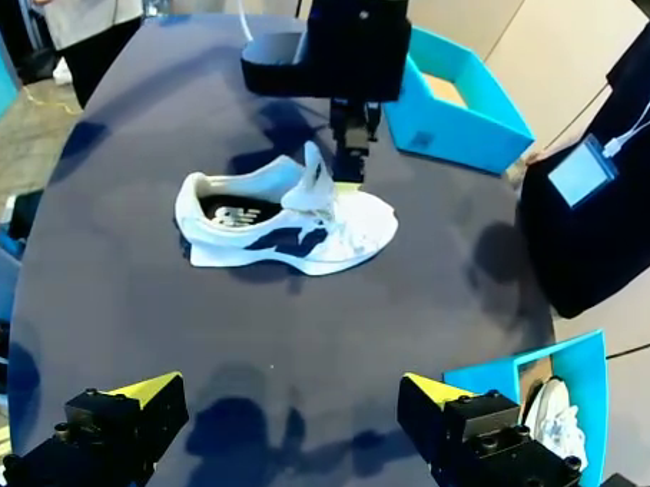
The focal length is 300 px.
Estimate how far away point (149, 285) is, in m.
0.362
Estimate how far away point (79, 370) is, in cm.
30.4
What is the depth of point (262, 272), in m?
0.394
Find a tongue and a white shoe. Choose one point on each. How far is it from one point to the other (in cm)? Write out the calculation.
Tongue: pixel (312, 195), depth ≈ 30.0 cm
White shoe: pixel (281, 214), depth ≈ 31.7 cm
Gap in the image plane ≈ 3.6 cm
Depth gap = 31.7 - 30.0 = 1.7 cm
Distance = √(gap in the image plane² + depth gap²) = √(3.6² + 1.7²) = 4.0 cm
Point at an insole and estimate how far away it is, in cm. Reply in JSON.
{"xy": [234, 211], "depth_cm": 37.1}
